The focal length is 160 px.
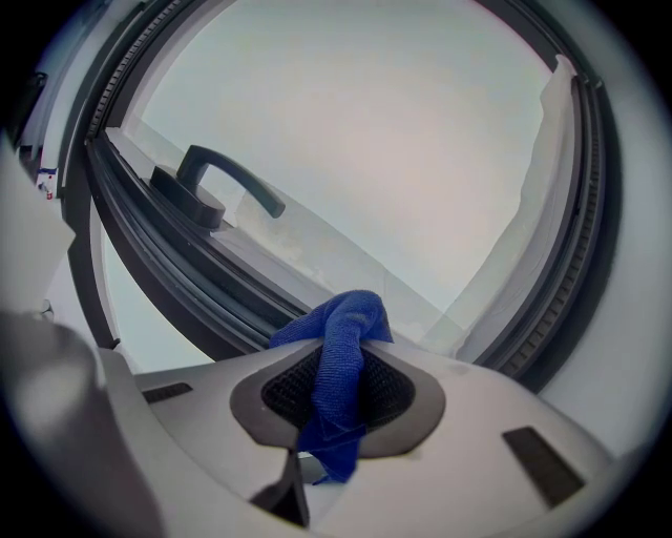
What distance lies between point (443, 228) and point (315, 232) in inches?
5.13

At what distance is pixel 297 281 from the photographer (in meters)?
0.146

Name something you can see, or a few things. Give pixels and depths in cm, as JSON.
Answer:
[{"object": "handle", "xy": [242, 178], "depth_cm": 10.6}]

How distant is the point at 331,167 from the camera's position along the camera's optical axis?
0.133 metres

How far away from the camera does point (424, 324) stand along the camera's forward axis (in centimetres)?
17.4

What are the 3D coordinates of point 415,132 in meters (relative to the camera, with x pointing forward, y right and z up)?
(0.119, 0.074, 0.129)

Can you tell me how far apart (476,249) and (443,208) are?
0.065 m

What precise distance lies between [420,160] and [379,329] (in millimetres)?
158

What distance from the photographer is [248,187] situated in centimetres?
10.8

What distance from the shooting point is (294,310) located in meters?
0.117

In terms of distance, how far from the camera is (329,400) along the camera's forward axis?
0.076 meters

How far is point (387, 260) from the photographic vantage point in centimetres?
15.5

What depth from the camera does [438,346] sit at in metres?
0.177

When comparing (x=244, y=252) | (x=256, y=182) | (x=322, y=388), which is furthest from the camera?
(x=244, y=252)

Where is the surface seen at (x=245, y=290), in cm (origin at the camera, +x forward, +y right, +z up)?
(10.7, -7.0, -1.9)

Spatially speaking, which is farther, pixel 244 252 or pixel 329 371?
pixel 244 252

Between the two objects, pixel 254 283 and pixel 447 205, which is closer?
pixel 254 283

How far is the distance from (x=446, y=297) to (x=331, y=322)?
0.479 feet
